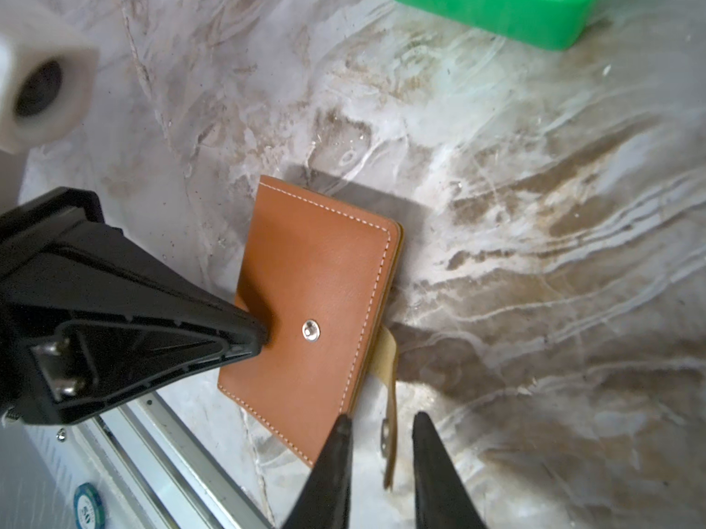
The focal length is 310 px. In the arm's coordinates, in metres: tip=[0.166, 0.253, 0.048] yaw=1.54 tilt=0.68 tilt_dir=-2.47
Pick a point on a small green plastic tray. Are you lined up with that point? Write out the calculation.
Small green plastic tray: pixel (542, 17)
Where the gripper would land if lowered vertically: (424, 392)
Error right in the picture ≈ 0.043 m
Error up in the picture ≈ 0.114 m
Picture right, in the arm's axes = (cos(yaw), sin(yaw)) = (cos(1.54), sin(1.54)) = (0.031, 1.000)
Picture up, in the arm's axes = (-sin(yaw), cos(yaw)) = (-1.000, 0.031)
Move = error right × picture right + error up × picture up = 0.043 × (0.031, 1.000) + 0.114 × (-1.000, 0.031) = (-0.113, 0.047) m
Target = tip + move = (0.166, 0.253) + (-0.113, 0.047) = (0.053, 0.300) m
Length of the move = √((-0.113)² + 0.047²) = 0.122 m
Lined up (within 0.02 m)? 0.122 ≥ 0.02, so no
